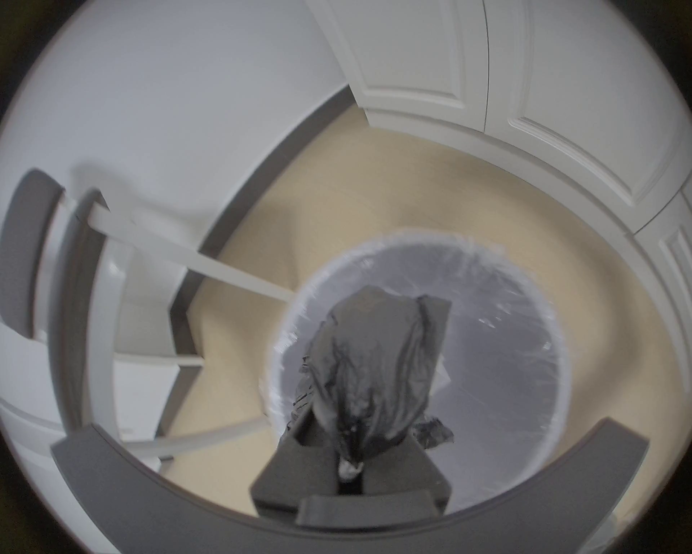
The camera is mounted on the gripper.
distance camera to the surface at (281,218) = 573 millimetres
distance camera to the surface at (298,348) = 158 millimetres
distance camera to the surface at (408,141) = 462 millimetres
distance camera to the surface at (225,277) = 276 millimetres
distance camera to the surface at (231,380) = 487 millimetres
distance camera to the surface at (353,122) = 582 millimetres
